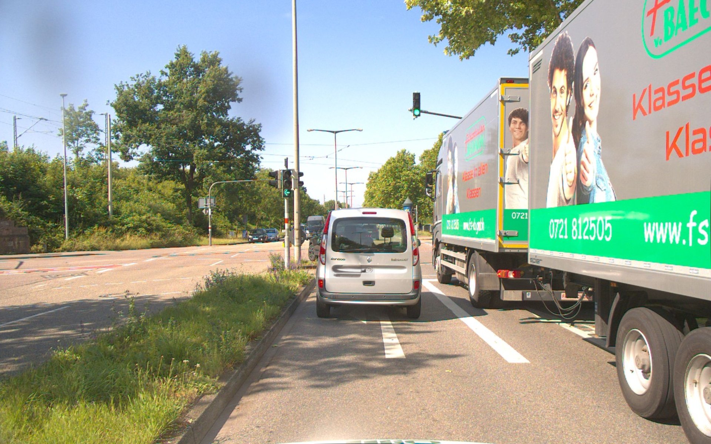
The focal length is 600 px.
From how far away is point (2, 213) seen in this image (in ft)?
126

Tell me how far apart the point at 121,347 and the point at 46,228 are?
39.6 m

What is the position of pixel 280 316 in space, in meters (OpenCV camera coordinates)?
(-1.17, 1.36, 8.65)

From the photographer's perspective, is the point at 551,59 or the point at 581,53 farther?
the point at 551,59

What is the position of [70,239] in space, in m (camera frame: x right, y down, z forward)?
(-20.07, 1.36, 41.21)

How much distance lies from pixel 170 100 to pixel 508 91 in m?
64.5

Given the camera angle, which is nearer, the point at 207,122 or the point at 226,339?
the point at 226,339

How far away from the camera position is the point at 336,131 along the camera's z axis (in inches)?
2260

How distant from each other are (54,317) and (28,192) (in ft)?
117

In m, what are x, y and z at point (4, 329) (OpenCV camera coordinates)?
(-5.90, 1.74, 9.89)

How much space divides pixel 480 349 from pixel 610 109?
323 cm

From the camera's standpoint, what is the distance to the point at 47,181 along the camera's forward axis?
42.0 meters

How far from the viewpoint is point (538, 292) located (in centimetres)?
929

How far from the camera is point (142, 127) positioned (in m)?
65.1

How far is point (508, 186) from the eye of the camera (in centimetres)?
923

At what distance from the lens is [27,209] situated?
134 feet

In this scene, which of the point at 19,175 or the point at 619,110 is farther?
the point at 19,175

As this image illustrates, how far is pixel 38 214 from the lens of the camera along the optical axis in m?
41.8

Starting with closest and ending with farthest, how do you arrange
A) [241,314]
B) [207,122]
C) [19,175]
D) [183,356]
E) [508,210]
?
[183,356], [241,314], [508,210], [19,175], [207,122]

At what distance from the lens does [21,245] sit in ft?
127

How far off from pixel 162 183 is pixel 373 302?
67.0 metres

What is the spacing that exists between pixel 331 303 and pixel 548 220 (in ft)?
12.1

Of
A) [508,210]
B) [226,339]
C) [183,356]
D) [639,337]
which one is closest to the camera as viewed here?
[639,337]
